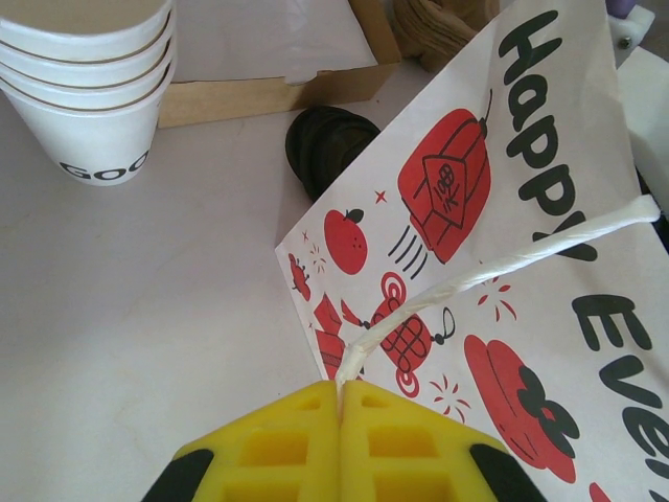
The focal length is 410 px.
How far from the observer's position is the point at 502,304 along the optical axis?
5.76 inches

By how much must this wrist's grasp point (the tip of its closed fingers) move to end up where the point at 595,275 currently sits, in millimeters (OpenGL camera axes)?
(74, 28, -25)

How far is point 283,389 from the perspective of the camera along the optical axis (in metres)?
0.298

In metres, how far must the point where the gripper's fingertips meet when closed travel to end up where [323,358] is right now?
0.208

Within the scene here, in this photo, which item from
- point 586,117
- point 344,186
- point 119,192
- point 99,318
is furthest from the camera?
point 119,192

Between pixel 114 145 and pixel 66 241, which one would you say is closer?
pixel 114 145

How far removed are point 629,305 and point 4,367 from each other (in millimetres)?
304

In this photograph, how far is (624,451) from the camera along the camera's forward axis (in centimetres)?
12.3

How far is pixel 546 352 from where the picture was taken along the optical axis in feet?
0.443

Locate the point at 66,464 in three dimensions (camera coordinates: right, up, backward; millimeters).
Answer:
(-155, -124, -235)

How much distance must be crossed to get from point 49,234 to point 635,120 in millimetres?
308

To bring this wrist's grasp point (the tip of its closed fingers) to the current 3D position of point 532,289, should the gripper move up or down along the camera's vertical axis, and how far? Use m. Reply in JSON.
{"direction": "up", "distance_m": 0.022}

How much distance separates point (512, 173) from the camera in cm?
13.2

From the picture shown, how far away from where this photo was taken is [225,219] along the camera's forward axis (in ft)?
1.036

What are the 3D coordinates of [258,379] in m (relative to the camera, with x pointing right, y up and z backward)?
(-0.054, -0.091, -0.292)

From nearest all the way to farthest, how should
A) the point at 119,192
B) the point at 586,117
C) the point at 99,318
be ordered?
the point at 586,117, the point at 99,318, the point at 119,192

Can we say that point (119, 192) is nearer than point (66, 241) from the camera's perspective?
No

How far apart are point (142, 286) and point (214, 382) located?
0.082m

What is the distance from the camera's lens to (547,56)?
4.51 inches

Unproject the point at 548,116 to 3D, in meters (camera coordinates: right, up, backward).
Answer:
(0.061, 0.039, -0.117)

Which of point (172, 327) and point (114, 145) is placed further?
point (172, 327)

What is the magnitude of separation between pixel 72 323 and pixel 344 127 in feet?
0.803

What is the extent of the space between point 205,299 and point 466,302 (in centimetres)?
19.5

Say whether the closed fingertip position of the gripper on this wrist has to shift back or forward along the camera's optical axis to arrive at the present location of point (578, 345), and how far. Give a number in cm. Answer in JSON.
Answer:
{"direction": "forward", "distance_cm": 3.3}

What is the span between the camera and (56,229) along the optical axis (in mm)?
266

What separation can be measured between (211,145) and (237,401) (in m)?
0.195

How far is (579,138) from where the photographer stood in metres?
0.112
